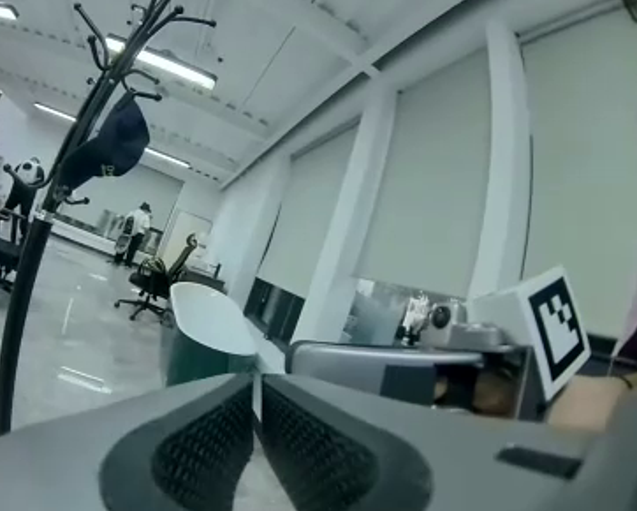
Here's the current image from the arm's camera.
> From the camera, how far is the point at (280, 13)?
1.44 metres.
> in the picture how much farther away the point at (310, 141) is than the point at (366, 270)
1.39 metres.
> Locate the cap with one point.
(108, 136)
